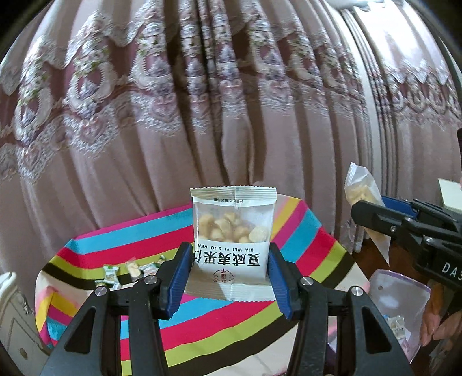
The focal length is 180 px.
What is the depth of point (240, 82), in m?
0.52
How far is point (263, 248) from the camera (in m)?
0.11
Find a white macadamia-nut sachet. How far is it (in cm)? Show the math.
Pixel: (233, 218)
Opposite edges: (194, 242), (269, 244)
Span in the image = √((269 − 194)² + (244 − 242)²) = 75 px
Physical span ≈ 5.0 cm
Distance = focal length × physical span / span in the image = 180 × 5.0 / 75 = 12.0 cm
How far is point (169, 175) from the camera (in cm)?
61.9
